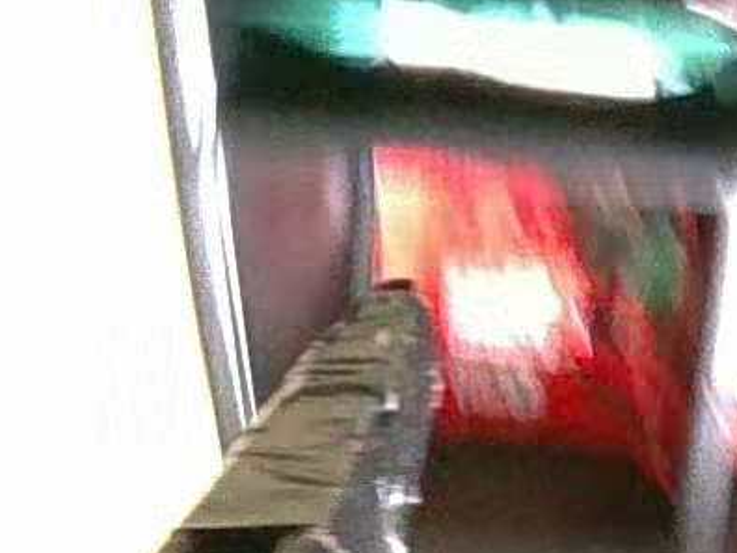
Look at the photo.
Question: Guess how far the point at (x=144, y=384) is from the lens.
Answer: 0.279 meters

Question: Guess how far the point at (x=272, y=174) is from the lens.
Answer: 0.202 meters

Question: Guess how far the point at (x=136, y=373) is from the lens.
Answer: 0.278 meters

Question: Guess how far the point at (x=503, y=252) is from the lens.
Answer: 0.245 meters

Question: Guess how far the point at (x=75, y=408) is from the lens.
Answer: 0.286 meters

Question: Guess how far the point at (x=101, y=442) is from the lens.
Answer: 0.289 meters

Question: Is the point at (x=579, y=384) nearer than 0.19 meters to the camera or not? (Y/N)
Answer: N

